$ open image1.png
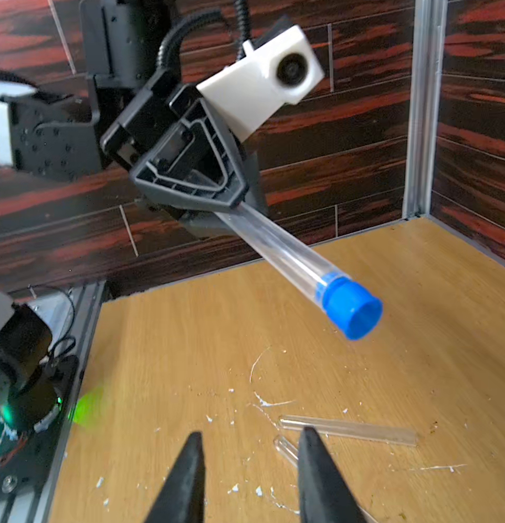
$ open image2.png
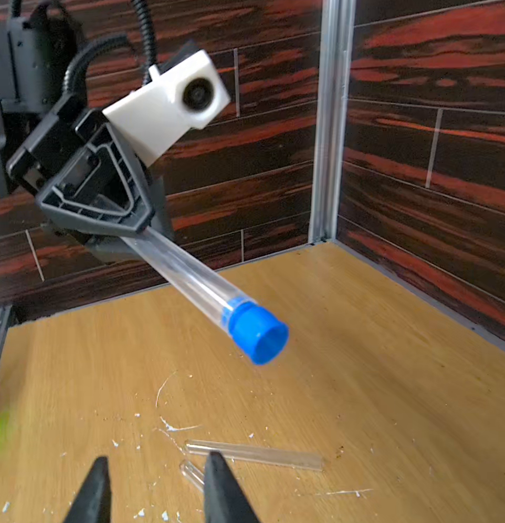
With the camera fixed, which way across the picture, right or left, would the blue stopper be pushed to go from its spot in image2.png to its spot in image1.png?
right

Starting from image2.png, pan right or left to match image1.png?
left

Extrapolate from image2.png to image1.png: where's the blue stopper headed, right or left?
right

